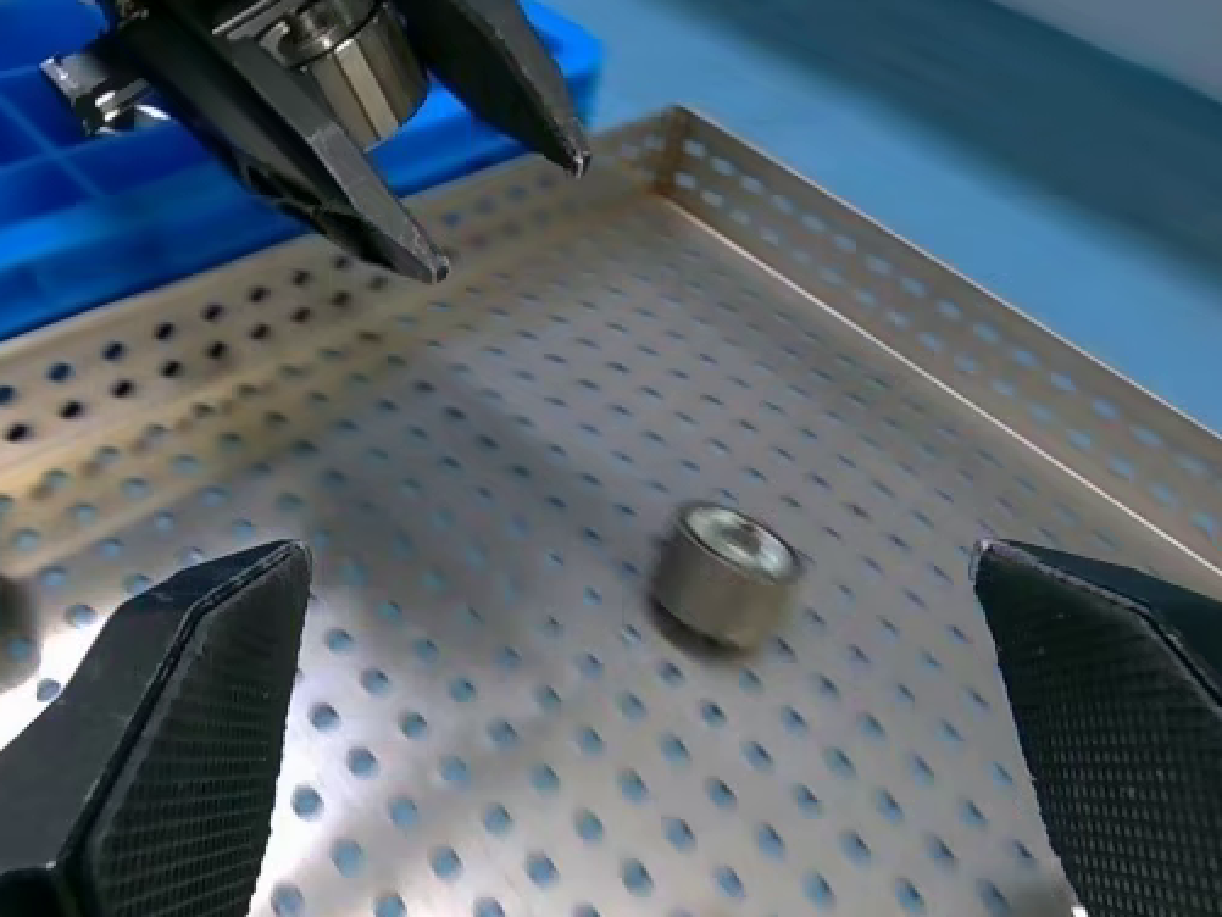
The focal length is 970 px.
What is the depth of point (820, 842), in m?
0.229
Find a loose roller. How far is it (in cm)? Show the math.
Location: (720, 571)
Edge pixels: (662, 547), (786, 609)
Size in the image = √((786 - 662)² + (609 - 547)²) = 139 px
Real size ≈ 3.6 cm
Distance from the camera = focal length · real size / size in the image = 970 · 3.6 / 139 = 25.1 cm
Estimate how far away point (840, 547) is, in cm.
29.5
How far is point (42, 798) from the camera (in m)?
0.060
